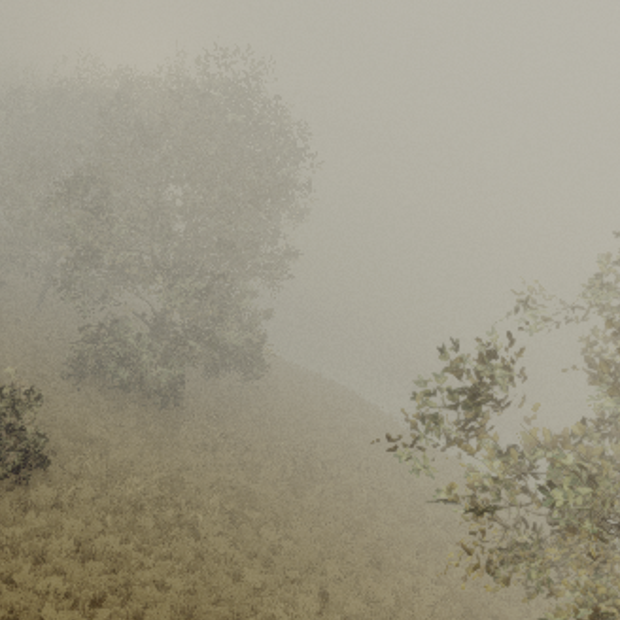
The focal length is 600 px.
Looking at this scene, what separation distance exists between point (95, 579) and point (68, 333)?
75.6 feet

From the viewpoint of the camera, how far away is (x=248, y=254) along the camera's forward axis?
30080 millimetres

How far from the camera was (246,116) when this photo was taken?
25.3 m

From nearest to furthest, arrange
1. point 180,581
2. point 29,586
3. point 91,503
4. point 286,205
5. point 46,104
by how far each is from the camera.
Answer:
point 29,586, point 180,581, point 91,503, point 286,205, point 46,104

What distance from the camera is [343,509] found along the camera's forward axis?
2082 cm

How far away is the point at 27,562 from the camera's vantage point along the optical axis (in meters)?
12.6

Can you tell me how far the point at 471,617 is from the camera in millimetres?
17216

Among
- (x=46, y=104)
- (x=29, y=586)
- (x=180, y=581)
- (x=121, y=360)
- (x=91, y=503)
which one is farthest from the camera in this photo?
(x=46, y=104)

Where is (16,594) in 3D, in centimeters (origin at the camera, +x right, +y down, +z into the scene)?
(-566, 549, 1106)

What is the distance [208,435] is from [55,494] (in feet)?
30.8

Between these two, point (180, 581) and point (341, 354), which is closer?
point (180, 581)

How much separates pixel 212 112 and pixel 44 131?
14.4 m

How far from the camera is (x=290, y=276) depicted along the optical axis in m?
31.2

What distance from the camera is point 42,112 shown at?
3252 cm

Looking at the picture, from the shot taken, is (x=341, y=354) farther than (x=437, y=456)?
Yes

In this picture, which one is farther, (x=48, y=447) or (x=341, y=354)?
(x=341, y=354)

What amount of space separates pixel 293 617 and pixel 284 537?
430cm

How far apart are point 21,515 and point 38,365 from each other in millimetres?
12267

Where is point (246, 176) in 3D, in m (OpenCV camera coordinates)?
(-2.71, -5.50, 25.66)

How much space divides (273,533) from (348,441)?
46.0 ft

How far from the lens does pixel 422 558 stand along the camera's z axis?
20.1 m
